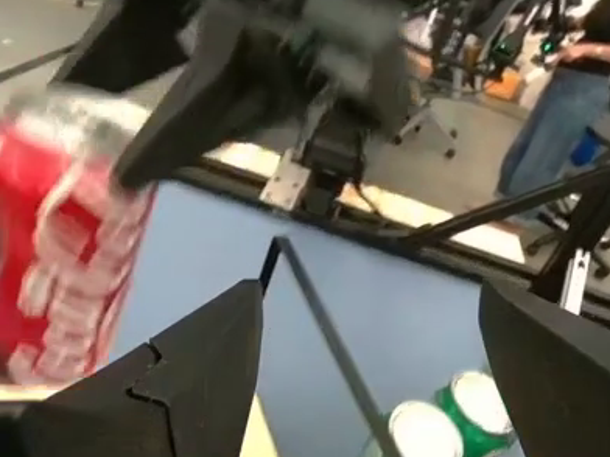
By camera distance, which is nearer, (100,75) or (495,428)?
(100,75)

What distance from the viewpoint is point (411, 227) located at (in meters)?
0.795

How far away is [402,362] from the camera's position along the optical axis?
0.579 metres

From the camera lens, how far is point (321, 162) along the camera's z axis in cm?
71.6

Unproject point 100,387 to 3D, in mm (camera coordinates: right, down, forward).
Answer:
(-25, 20, 64)

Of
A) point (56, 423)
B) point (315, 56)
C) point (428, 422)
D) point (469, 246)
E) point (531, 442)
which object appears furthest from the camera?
point (469, 246)

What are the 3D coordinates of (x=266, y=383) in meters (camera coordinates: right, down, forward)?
(-0.039, 0.158, 0.522)

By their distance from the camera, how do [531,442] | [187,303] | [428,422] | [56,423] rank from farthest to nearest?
[187,303] > [428,422] > [531,442] > [56,423]

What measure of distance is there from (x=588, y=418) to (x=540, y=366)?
0.013m

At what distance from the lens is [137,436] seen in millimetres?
53

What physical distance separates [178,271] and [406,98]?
460 millimetres

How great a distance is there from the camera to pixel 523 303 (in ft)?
0.292

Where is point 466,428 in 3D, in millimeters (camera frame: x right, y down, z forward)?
(121, 150, 375)

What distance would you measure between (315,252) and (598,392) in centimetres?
64.4

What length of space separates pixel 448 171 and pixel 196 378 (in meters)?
3.317

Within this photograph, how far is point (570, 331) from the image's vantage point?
7.7cm

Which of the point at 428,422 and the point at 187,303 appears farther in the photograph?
the point at 187,303

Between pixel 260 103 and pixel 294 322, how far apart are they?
0.422 meters

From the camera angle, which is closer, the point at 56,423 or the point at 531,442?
the point at 56,423

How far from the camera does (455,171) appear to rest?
128.04 inches

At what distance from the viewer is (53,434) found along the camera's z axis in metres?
0.040

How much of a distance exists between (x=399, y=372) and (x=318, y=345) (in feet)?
0.314

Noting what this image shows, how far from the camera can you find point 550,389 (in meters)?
0.078
